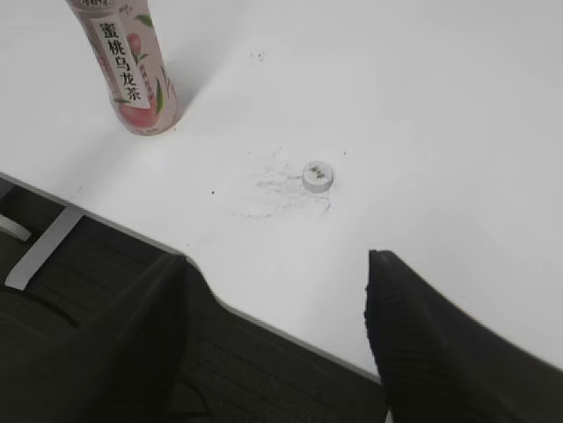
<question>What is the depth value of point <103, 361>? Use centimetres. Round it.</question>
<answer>7 centimetres</answer>
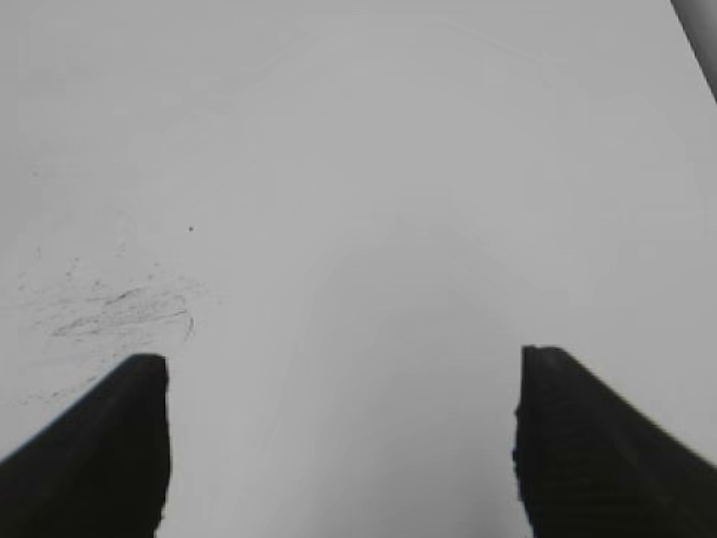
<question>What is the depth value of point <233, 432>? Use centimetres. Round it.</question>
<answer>36 centimetres</answer>
